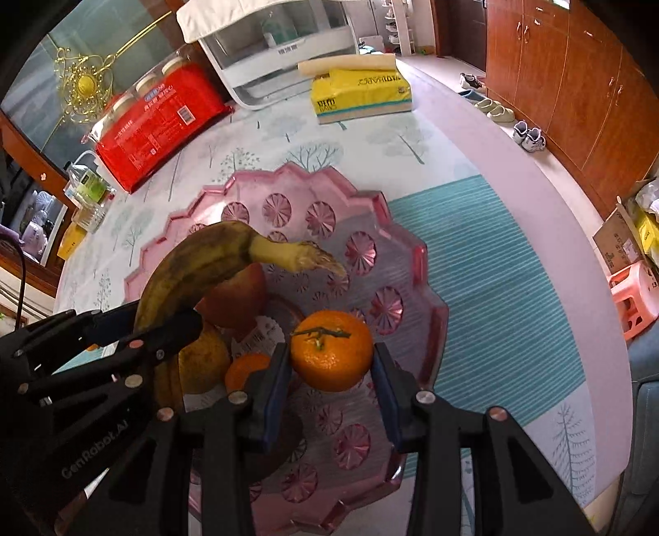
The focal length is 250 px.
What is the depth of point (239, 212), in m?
0.212
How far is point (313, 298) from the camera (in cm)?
20.2
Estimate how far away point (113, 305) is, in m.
0.294
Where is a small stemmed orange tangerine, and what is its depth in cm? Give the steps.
Location: (332, 351)
Endpoints: (290, 351), (373, 351)
Size in the image = 373 - 290 = 83 px
Real size: about 3.7 cm
Distance from the camera = focal length * real size / size in the image = 250 * 3.7 / 83 = 11.1 cm
